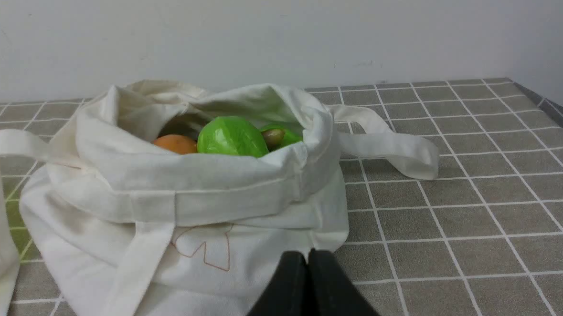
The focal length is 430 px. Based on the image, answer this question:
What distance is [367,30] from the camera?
0.49m

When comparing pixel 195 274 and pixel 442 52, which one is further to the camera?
pixel 442 52

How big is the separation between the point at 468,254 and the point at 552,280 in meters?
0.05

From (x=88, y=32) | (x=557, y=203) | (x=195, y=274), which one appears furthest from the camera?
(x=88, y=32)

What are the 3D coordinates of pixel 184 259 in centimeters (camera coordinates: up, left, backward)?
(-5.8, 5.6, -24.8)

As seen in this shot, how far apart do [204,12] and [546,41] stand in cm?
39.1

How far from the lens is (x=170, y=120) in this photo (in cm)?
37.2

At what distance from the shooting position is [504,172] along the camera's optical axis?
0.39m

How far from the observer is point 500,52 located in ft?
1.68

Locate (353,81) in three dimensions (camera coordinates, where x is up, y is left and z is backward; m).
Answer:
(0.095, -0.089, -0.537)

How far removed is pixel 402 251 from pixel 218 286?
141mm

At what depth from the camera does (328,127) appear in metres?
0.28

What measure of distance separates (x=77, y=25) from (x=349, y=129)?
1.047ft

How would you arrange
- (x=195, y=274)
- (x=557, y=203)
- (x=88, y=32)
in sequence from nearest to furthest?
(x=195, y=274)
(x=557, y=203)
(x=88, y=32)

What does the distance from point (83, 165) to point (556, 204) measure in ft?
1.19

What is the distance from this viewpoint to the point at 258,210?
264 mm

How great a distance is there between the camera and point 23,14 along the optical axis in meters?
0.47

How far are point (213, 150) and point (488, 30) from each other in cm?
36.6

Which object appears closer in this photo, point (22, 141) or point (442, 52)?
point (22, 141)

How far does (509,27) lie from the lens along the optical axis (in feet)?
1.62

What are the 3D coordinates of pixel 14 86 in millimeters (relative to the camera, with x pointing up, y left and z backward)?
(87, 327, -536)

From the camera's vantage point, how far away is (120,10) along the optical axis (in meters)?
0.47

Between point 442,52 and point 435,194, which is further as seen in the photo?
point 442,52
